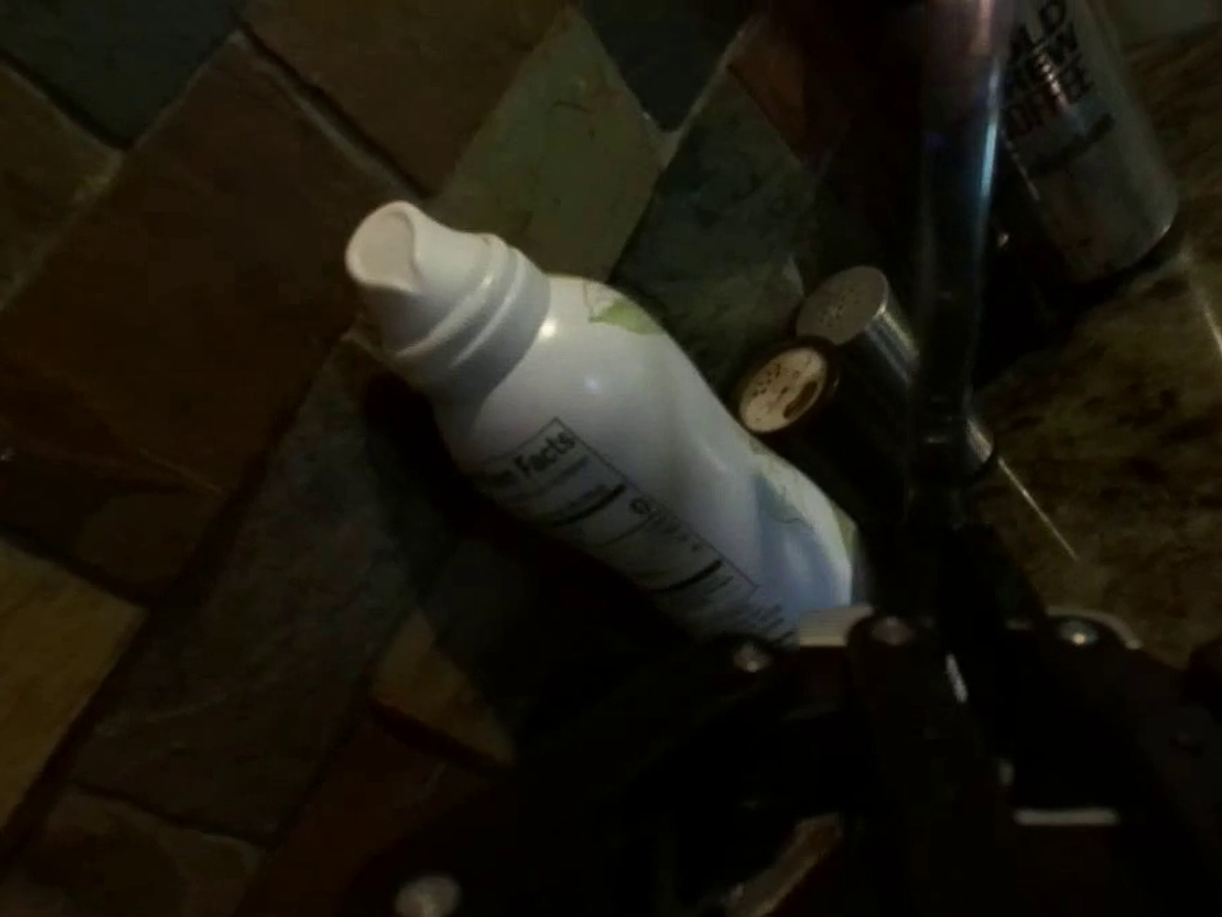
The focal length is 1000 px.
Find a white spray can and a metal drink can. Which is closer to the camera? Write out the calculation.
White spray can: at (667, 462), depth ~ 20.9 cm
Metal drink can: at (1088, 165), depth ~ 31.5 cm
Depths: 20.9 < 31.5
Closer to the camera: white spray can
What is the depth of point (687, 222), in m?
0.28
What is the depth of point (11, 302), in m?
0.17
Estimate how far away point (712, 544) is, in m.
0.23
